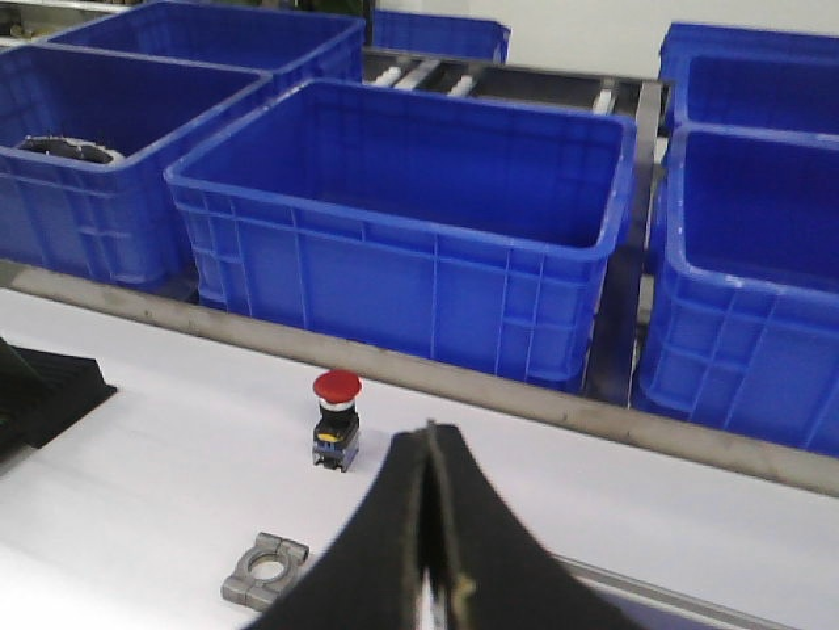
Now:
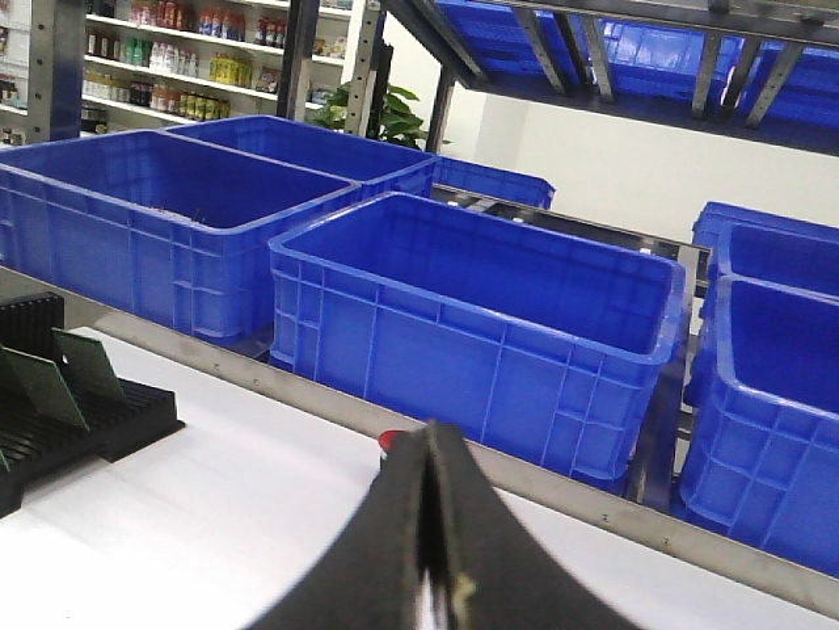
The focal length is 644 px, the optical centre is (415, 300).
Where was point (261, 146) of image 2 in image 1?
[166, 38]
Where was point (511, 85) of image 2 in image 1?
out of view
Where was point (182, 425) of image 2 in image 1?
[114, 391]
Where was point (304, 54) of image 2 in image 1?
out of view
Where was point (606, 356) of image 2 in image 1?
[546, 256]
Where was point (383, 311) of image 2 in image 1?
[304, 236]
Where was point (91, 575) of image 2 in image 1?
[25, 583]
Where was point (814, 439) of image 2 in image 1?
[771, 317]
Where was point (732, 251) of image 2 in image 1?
[690, 91]
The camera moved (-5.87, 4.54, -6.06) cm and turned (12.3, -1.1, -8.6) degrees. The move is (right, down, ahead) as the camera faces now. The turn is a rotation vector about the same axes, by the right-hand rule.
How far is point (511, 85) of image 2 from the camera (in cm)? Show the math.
In image 1: out of view, so can't triangulate
Depth ≈ 246.6 cm
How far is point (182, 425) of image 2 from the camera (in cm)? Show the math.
In image 1: (114, 391)
Lens distortion: small
Without the rotation = (114, 391) rotated by (-12.3, 1.1, 8.6) degrees = (94, 488)
Disparity in x = 94 − 182 = -88 px
Pixels from centre = 94 − 415 = -321 px
Depth = (focal length × move right − pixels from centre × move ahead) ÷ disparity = (644 × (-5.87) − (-321) × (-6.06)) ÷ (-88) = (-3780.28 − 1945.26) ÷ (-88) = -5725.54 ÷ (-88) = 65.1 cm
